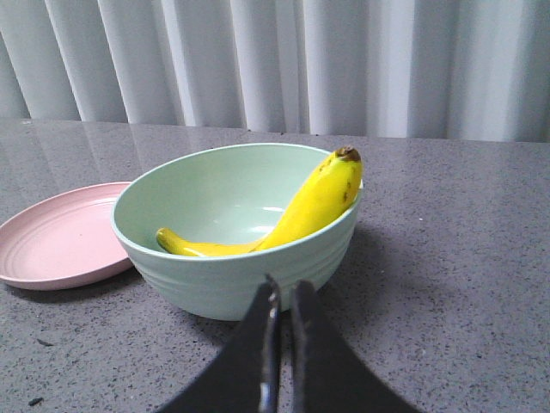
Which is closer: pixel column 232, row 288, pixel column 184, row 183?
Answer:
Pixel column 232, row 288
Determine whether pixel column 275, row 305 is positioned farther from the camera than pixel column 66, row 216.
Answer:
No
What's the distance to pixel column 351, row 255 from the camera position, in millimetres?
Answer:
~401 mm
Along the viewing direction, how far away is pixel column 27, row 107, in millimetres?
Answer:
~1008 mm
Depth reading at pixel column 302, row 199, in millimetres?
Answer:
~297 mm
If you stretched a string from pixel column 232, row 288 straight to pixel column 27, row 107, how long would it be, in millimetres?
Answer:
~974 mm
